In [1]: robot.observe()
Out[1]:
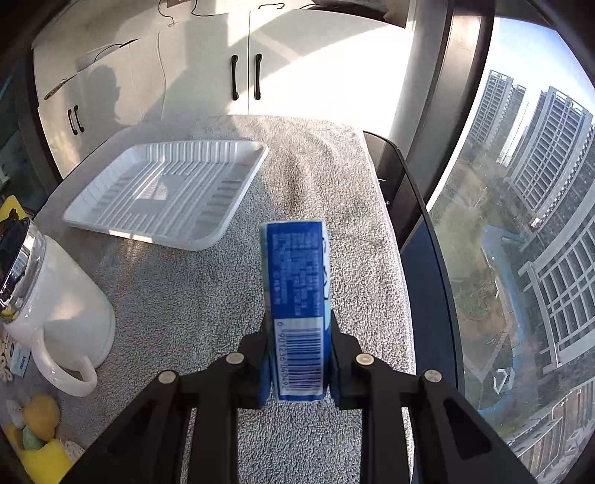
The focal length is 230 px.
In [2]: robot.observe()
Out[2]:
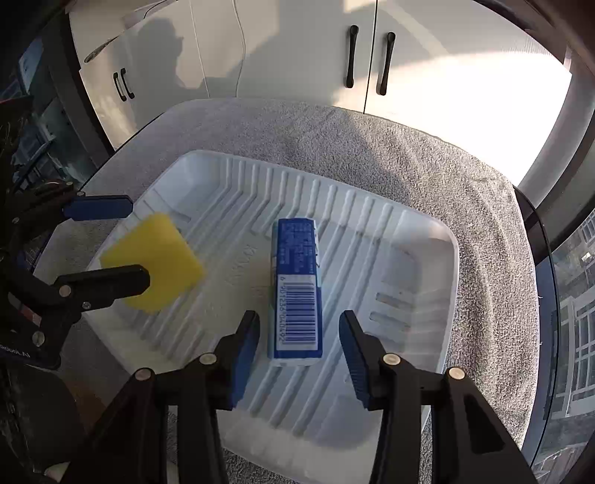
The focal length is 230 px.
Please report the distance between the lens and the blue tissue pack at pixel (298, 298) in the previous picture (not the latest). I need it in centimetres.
7.8
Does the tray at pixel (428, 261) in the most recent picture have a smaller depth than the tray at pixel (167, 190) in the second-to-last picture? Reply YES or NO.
YES
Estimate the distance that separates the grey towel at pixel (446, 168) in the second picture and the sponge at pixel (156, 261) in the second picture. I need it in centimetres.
32.6
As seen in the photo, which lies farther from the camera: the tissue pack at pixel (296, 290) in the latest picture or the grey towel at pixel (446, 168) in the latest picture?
grey towel
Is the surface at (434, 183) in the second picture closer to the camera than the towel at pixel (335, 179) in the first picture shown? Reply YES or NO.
YES
